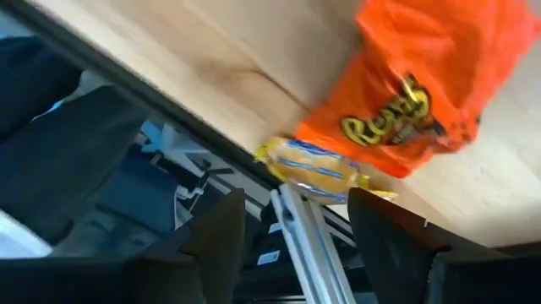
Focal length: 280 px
Query: For an observer way out past the yellow candy @ column 317, row 170 and the orange wrapped candy @ column 423, row 94, facing the camera, which would be the background object, the yellow candy @ column 317, row 170 or the orange wrapped candy @ column 423, row 94?
Result: the orange wrapped candy
Query: Picture this frame reflected across its horizontal center line. On which side of the orange wrapped candy @ column 423, row 94, right or left, does the yellow candy @ column 317, row 170 land?
Result: left
Query: Going to the yellow candy @ column 317, row 170 after the orange wrapped candy @ column 423, row 94, would the gripper head left or right?
Result: left
Query: In OpenGL-style texture coordinates with v = 0 at the bottom of the image, which has the smaller v, the yellow candy @ column 317, row 170 or the orange wrapped candy @ column 423, row 94?
Result: the yellow candy
Query: If both were the same real size, which would look bigger in the photo: the orange wrapped candy @ column 423, row 94 or the yellow candy @ column 317, row 170?
Result: the orange wrapped candy
